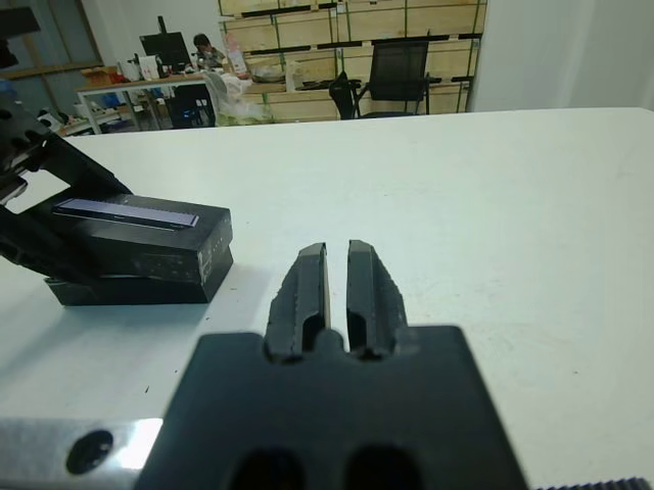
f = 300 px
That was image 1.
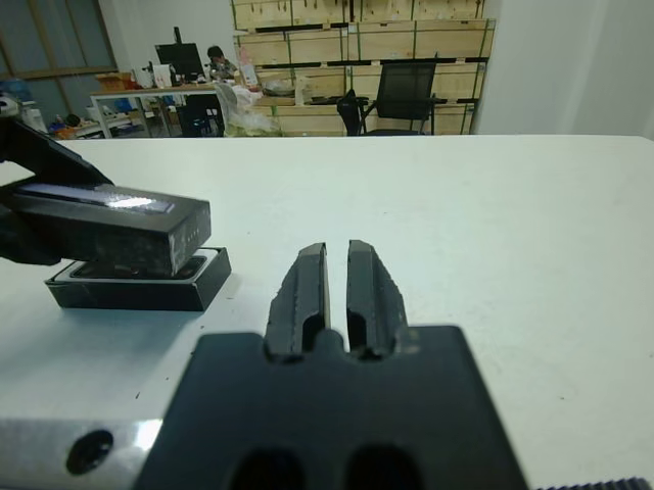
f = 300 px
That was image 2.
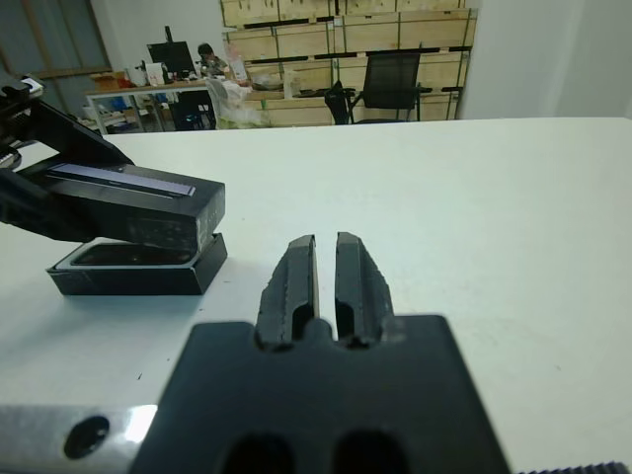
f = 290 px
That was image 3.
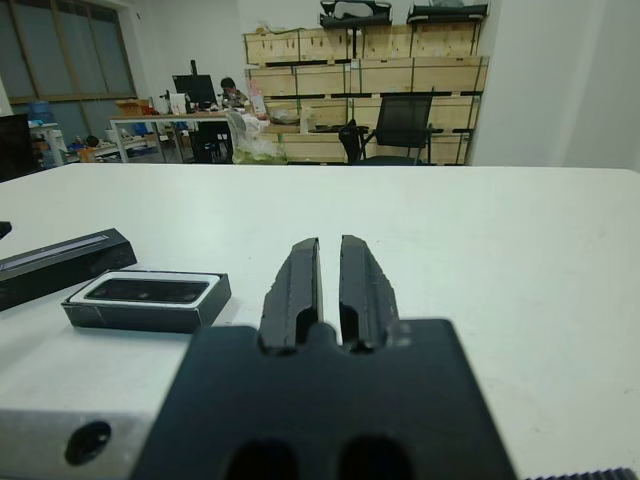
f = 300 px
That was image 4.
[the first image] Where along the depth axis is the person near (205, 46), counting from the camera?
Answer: 308.8 cm
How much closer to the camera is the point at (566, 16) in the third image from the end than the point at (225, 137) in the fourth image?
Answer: 160.2 cm
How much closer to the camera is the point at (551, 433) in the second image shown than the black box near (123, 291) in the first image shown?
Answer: 6.7 cm
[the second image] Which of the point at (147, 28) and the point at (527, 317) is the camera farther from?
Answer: The point at (147, 28)
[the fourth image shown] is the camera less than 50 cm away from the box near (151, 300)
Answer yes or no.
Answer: Yes
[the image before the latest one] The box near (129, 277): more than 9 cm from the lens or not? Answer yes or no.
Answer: Yes
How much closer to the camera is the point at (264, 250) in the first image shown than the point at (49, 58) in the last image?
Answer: 303.5 cm
